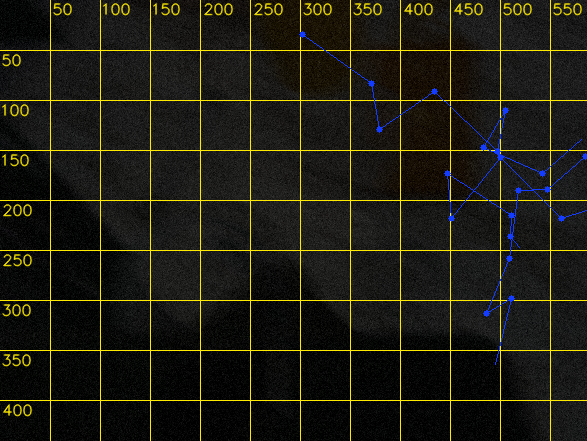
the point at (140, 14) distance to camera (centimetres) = 65
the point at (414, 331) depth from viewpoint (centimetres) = 40
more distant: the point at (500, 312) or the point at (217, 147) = point at (217, 147)
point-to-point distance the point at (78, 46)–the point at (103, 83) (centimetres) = 12
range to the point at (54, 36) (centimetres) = 36
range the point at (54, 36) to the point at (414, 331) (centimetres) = 49
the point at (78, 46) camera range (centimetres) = 67
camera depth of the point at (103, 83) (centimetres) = 63
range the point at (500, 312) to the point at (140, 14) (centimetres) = 74
